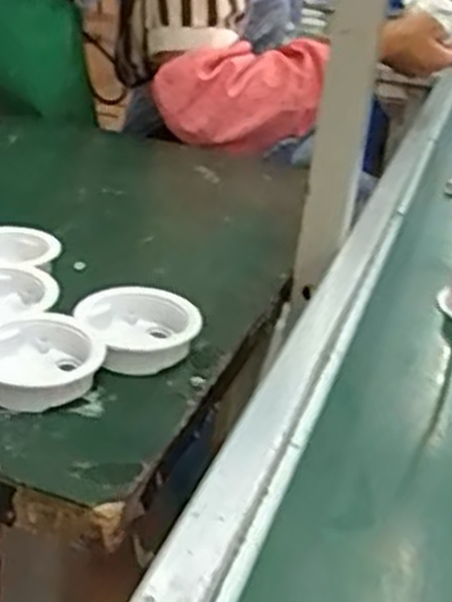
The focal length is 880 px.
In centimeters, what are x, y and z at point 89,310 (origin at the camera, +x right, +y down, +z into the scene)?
(-8.4, 0.6, 53.4)

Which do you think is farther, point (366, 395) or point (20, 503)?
point (366, 395)

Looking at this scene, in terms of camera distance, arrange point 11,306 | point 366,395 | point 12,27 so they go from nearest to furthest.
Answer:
point 366,395 < point 11,306 < point 12,27

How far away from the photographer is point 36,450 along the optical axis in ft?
1.412

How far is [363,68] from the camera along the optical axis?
22.80 inches

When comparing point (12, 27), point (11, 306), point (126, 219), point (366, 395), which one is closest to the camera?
point (366, 395)

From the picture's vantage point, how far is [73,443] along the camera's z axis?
1.445ft

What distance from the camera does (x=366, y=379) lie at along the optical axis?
50.1cm

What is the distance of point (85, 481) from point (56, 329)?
0.117m

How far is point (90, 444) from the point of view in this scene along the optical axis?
0.443m

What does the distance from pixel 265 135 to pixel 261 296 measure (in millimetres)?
449

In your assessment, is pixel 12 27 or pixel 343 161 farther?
pixel 12 27

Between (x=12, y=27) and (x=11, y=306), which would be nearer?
(x=11, y=306)

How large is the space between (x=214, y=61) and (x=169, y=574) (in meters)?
0.772

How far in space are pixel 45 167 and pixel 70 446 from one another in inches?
19.92

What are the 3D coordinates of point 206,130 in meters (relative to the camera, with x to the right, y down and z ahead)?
(-0.024, -0.204, 1.037)

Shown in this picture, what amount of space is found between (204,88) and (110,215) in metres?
0.294

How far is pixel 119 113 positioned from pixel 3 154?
12.93 inches

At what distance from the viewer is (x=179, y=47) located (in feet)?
3.336

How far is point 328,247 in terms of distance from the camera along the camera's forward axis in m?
0.645

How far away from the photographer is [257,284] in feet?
2.173

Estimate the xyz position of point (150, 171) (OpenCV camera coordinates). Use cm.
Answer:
(-8.0, -13.6, 91.1)

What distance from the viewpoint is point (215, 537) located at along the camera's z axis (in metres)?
0.342
